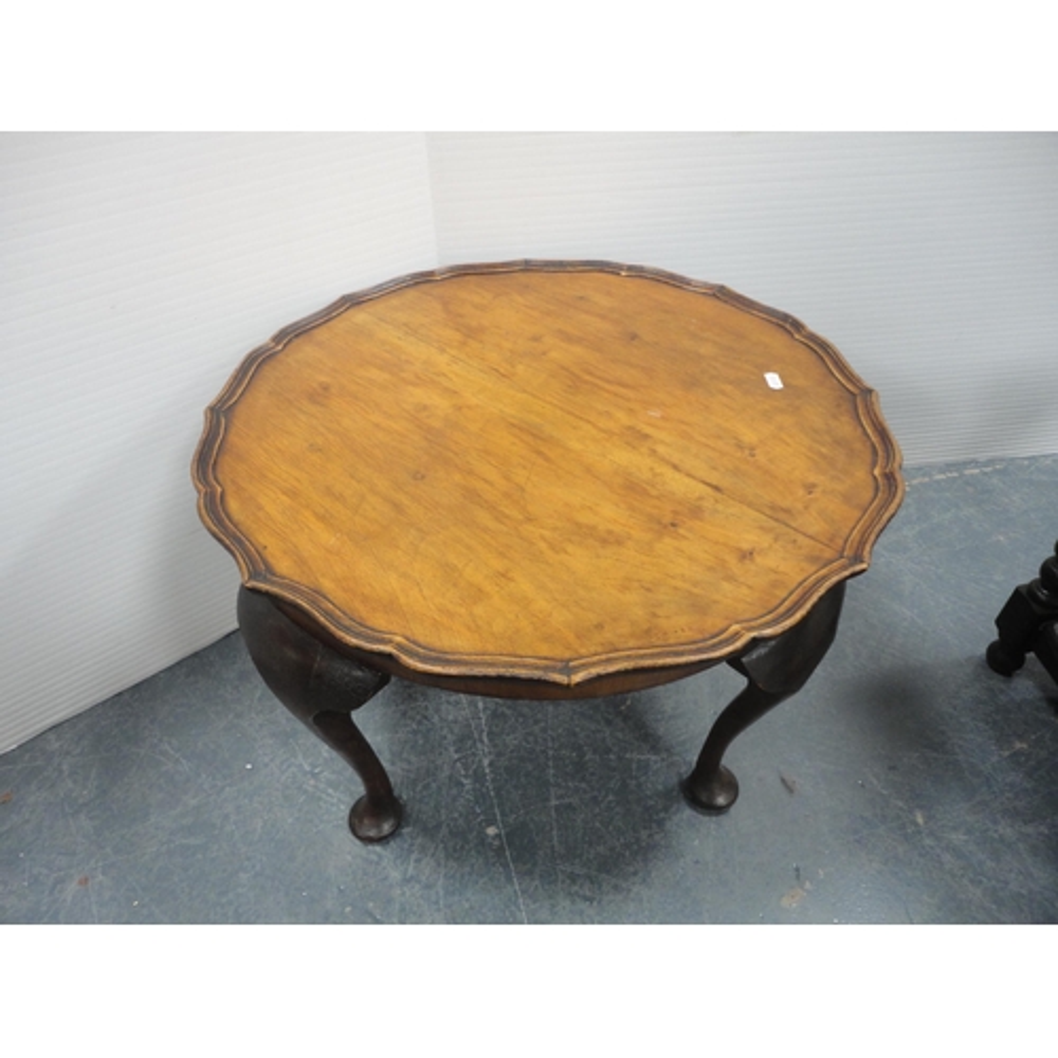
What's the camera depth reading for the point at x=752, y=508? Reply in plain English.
The point at x=752, y=508 sits about 1.085 m away.
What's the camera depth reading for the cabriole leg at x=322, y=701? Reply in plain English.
The cabriole leg at x=322, y=701 sits about 1.090 m away.
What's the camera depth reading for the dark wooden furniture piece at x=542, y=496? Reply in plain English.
The dark wooden furniture piece at x=542, y=496 sits about 1.101 m away.
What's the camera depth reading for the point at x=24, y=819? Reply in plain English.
The point at x=24, y=819 sits about 1.342 m away.
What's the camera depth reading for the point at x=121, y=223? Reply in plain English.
The point at x=121, y=223 sits about 1.179 m away.
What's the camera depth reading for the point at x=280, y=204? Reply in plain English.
The point at x=280, y=204 sits about 1.263 m away.
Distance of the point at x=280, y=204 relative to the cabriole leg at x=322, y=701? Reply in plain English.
Approximately 0.522 m.
